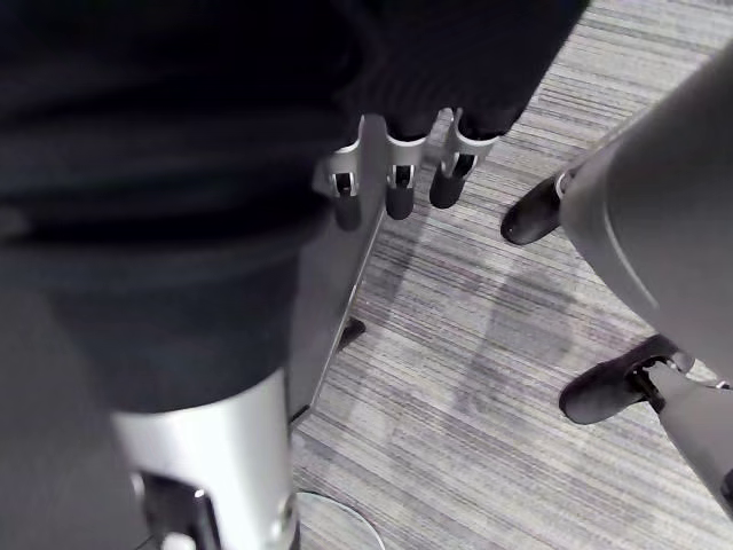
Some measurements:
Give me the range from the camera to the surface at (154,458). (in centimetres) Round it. The surface at (154,458) lies at roughly 9 centimetres from the camera.
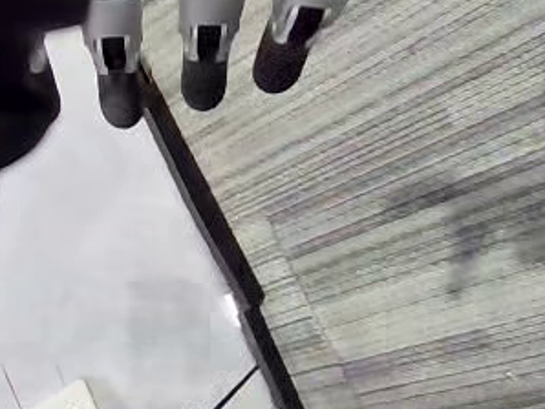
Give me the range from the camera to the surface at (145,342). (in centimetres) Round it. The surface at (145,342) lies at roughly 61 centimetres from the camera.
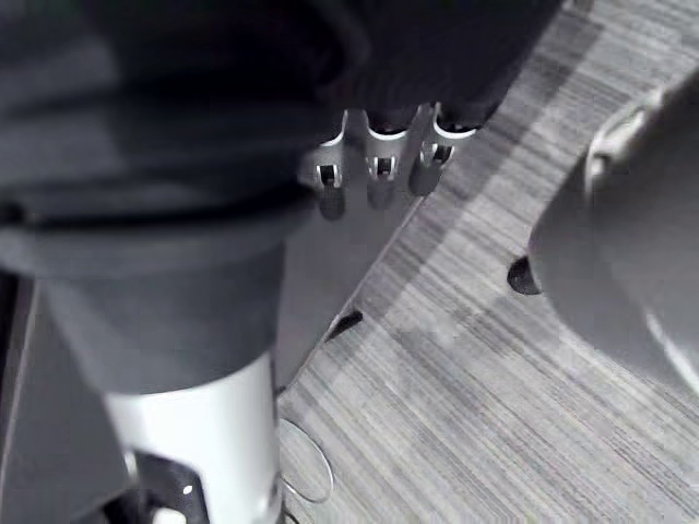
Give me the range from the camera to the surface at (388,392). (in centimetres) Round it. The surface at (388,392) lies at roughly 74 centimetres from the camera.
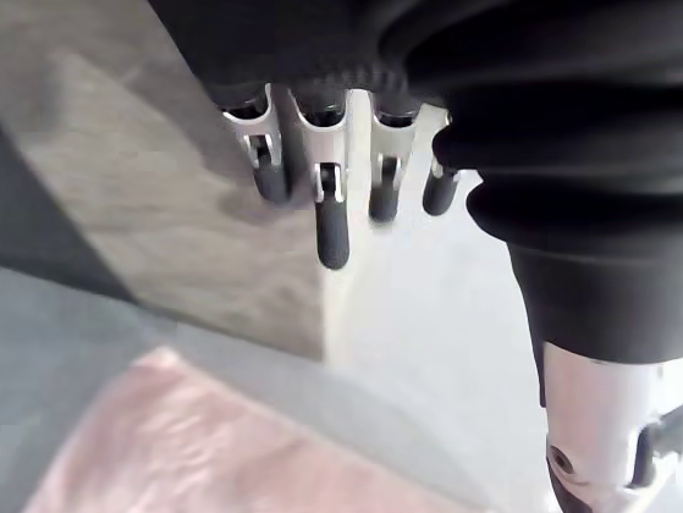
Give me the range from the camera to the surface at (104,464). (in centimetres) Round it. The surface at (104,464) lies at roughly 26 centimetres from the camera.
